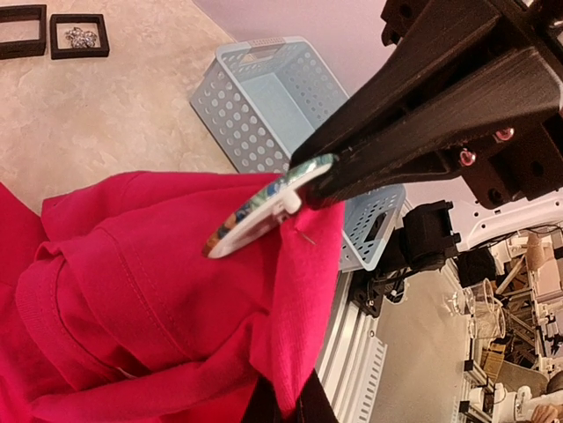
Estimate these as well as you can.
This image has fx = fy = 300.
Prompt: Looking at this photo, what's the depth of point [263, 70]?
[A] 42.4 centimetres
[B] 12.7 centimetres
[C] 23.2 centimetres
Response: [A]

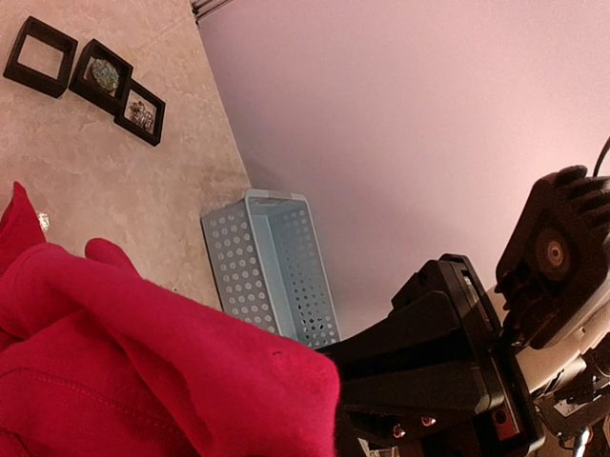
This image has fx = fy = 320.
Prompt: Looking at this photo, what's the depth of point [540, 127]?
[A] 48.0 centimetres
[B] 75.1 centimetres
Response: [A]

